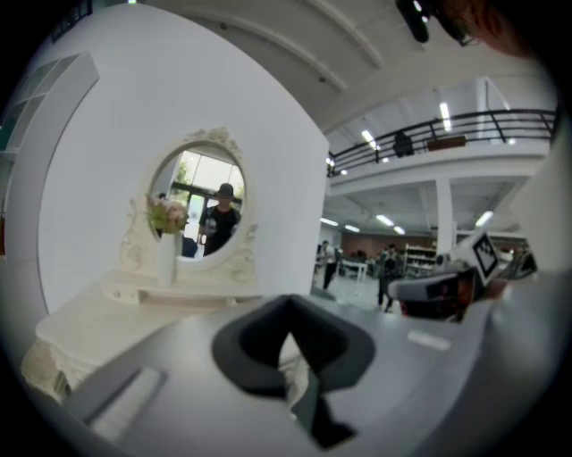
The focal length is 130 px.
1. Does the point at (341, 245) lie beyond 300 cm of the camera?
yes
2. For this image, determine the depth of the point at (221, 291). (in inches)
around 20.6 in
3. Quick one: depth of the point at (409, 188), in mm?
around 2346 mm
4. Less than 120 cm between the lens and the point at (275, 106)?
yes
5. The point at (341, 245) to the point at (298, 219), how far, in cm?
around 504.4 cm
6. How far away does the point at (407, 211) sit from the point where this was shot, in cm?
around 334.1 cm
